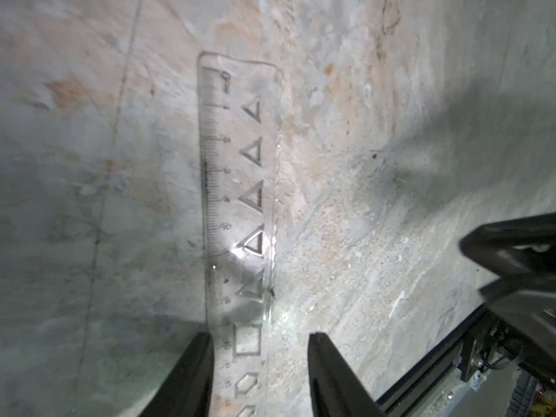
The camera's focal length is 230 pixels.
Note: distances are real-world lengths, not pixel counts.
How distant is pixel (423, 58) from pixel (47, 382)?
Approx. 21.0 cm.

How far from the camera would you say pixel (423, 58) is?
Approx. 13.6 cm.

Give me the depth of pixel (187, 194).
Approx. 7.9 cm.

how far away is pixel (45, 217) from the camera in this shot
Approx. 5.9 cm.

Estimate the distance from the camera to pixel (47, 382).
Approx. 6.6 cm.

